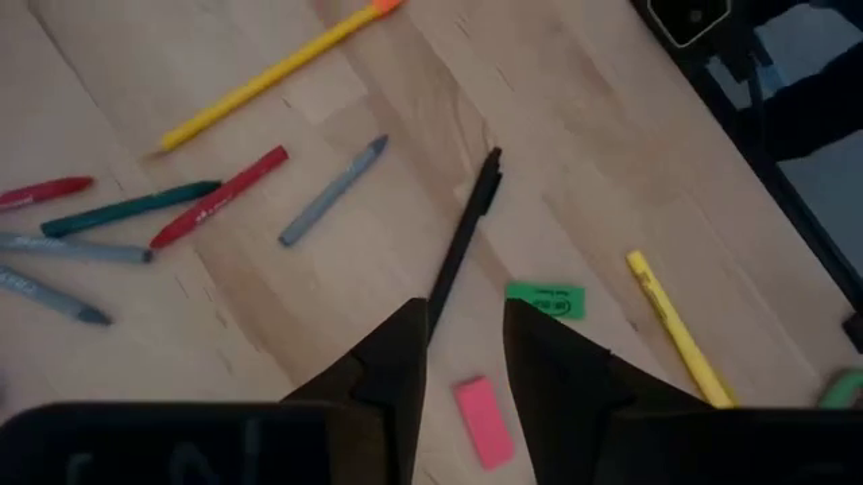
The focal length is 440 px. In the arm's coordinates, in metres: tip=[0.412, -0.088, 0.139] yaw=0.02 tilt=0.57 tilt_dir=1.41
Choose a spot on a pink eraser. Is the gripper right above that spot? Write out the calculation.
Pink eraser: at (482, 421)
Where the gripper would land: (423, 331)
Gap right in the image ≈ 0.034 m
Gap up in the image ≈ -0.050 m
Image right, in the arm's axes = (cos(yaw), sin(yaw)) = (cos(0.02), sin(0.02)) = (1.000, 0.020)
Image up, in the arm's axes = (-sin(yaw), cos(yaw)) = (-0.020, 1.000)
Move = gap right × image right + gap up × image up = 0.034 × (1.000, 0.020) + (-0.050) × (-0.020, 1.000) = (0.035, -0.049) m
New position = tip + move = (0.412, -0.088) + (0.035, -0.049) = (0.447, -0.137) m
Length of the move = √(0.035² + (-0.049)²) = 0.060 m
Lined up (within 0.02 m)? 0.060 ≥ 0.02, so no
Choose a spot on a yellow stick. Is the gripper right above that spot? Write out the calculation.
Yellow stick: at (677, 342)
Where the gripper would land: (423, 331)
Gap right in the image ≈ 0.163 m
Gap up in the image ≈ -0.006 m
Image right, in the arm's axes = (cos(yaw), sin(yaw)) = (cos(0.02), sin(0.02)) = (1.000, 0.020)
Image up, in the arm's axes = (-sin(yaw), cos(yaw)) = (-0.020, 1.000)
Move = gap right × image right + gap up × image up = 0.163 × (1.000, 0.020) + (-0.006) × (-0.020, 1.000) = (0.163, -0.003) m
New position = tip + move = (0.412, -0.088) + (0.163, -0.003) = (0.575, -0.091) m
Length of the move = √(0.163² + (-0.003)²) = 0.163 m
Lined up (within 0.02 m)? 0.163 ≥ 0.02, so no
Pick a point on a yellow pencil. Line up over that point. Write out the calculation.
Yellow pencil: at (271, 73)
Where the gripper would land: (423, 331)
Gap right in the image ≈ -0.092 m
Gap up in the image ≈ 0.148 m
Image right, in the arm's axes = (cos(yaw), sin(yaw)) = (cos(0.02), sin(0.02)) = (1.000, 0.020)
Image up, in the arm's axes = (-sin(yaw), cos(yaw)) = (-0.020, 1.000)
Move = gap right × image right + gap up × image up = -0.092 × (1.000, 0.020) + 0.148 × (-0.020, 1.000) = (-0.095, 0.146) m
New position = tip + move = (0.412, -0.088) + (-0.095, 0.146) = (0.317, 0.058) m
Length of the move = √((-0.095)² + 0.146²) = 0.174 m
Lined up before moving (within 0.02 m)? 0.174 ≥ 0.02, so no
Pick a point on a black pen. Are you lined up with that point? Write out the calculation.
Black pen: at (465, 243)
Where the gripper would land: (423, 331)
Gap right in the image ≈ 0.025 m
Gap up in the image ≈ 0.053 m
Image right, in the arm's axes = (cos(yaw), sin(yaw)) = (cos(0.02), sin(0.02)) = (1.000, 0.020)
Image up, in the arm's axes = (-sin(yaw), cos(yaw)) = (-0.020, 1.000)
Move = gap right × image right + gap up × image up = 0.025 × (1.000, 0.020) + 0.053 × (-0.020, 1.000) = (0.024, 0.053) m
New position = tip + move = (0.412, -0.088) + (0.024, 0.053) = (0.436, -0.035) m
Length of the move = √(0.024² + 0.053²) = 0.058 m
Lined up (within 0.02 m)? 0.058 ≥ 0.02, so no
